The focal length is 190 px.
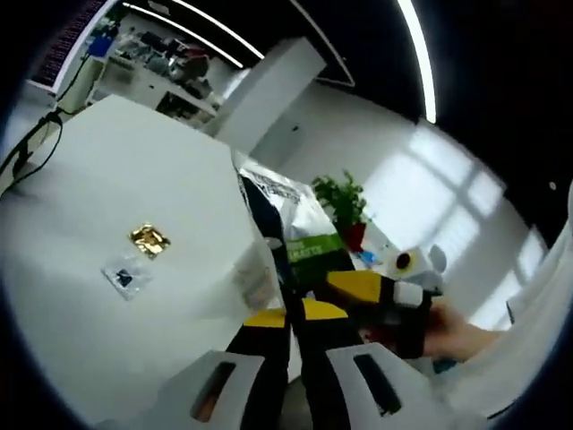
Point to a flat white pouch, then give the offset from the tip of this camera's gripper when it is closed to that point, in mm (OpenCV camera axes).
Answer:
(300, 235), offset (10, -34, 20)

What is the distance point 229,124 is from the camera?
2.572m

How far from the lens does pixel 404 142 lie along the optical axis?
229.3 centimetres

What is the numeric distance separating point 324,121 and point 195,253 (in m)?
3.447

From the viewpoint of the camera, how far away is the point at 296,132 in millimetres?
3475

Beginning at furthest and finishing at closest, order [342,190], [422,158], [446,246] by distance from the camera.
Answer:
1. [422,158]
2. [446,246]
3. [342,190]

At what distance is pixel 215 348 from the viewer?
7.99 inches

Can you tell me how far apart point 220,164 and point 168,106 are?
288.6 centimetres

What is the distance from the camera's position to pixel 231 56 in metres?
4.403

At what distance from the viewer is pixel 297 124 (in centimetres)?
351.4

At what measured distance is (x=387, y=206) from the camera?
91.48 inches

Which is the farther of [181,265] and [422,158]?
[422,158]

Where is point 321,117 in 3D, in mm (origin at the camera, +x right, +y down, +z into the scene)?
(593, -1800, 3211)

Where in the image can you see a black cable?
(23, 159)

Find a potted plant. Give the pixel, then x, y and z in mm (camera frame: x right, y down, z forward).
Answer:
(345,199), at (314, -83, 1055)

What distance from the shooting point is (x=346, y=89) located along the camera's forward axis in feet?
9.991

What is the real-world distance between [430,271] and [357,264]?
899 millimetres

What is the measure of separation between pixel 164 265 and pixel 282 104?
3135mm

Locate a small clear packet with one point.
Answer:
[124,277]

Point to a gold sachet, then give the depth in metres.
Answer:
(149,239), 0.260 metres

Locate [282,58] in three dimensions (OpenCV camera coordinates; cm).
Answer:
(-11.7, -233.6, 215.7)

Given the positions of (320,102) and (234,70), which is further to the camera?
(234,70)

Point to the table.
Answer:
(108,170)
